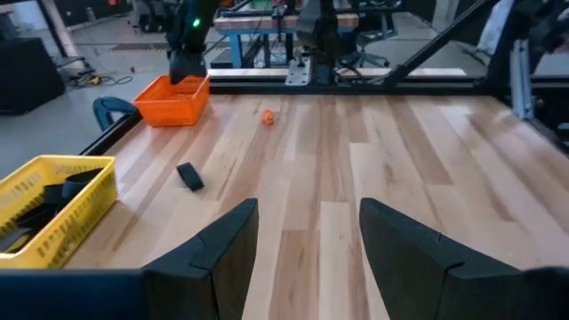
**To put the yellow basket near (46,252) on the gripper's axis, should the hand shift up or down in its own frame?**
down

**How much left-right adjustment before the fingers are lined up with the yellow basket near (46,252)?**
24.3 cm left

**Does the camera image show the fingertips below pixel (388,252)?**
no

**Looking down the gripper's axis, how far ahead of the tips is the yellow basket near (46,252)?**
13.2 cm

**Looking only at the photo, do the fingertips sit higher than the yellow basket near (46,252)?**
yes

